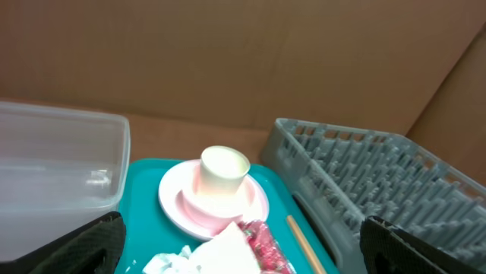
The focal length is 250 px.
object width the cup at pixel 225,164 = 2.6 inches
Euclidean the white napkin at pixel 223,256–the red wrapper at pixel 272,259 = 2.5 inches
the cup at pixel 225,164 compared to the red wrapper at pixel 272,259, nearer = the red wrapper
